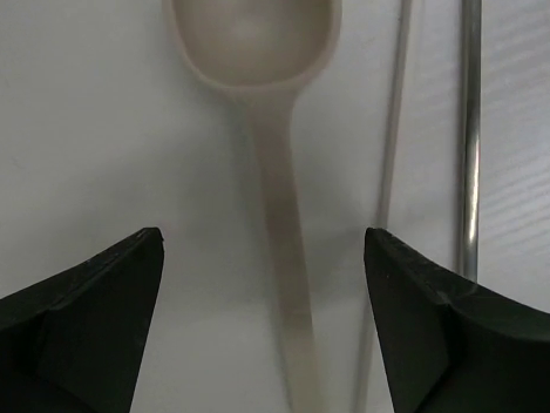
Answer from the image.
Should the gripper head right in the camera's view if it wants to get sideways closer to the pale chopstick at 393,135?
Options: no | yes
yes
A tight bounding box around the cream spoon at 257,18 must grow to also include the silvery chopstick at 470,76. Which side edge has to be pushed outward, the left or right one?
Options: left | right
right
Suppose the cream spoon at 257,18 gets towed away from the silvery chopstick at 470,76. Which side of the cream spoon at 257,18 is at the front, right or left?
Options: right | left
left
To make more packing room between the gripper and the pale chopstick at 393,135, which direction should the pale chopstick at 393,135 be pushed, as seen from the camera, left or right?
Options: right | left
right
